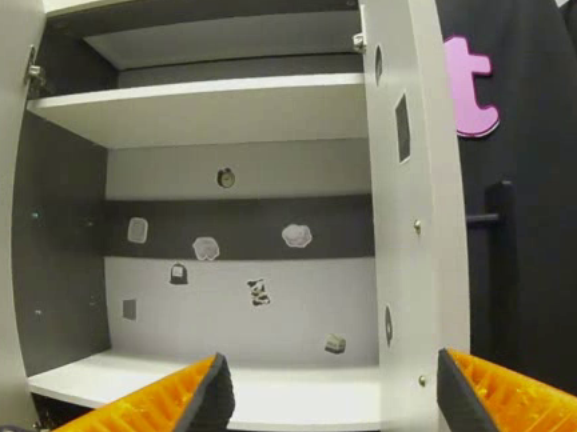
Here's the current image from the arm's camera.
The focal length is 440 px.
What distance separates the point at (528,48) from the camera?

Approximately 33.1 inches.

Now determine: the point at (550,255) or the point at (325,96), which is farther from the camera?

The point at (550,255).

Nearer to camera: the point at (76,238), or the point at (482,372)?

The point at (482,372).

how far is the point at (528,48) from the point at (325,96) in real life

Approximately 27.7 inches.

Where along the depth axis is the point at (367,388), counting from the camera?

Approximately 20.9 inches.

